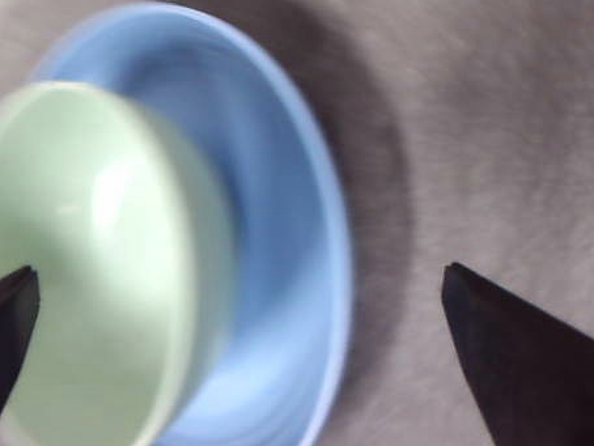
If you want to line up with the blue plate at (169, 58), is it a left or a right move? Left.
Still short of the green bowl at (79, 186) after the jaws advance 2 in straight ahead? Yes.
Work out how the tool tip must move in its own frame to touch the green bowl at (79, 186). The gripper should go 7.2 cm left, 4.1 cm down and 13.4 cm forward.
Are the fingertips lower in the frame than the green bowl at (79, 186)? Yes.
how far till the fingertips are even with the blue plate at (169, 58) 14.8 cm or so.
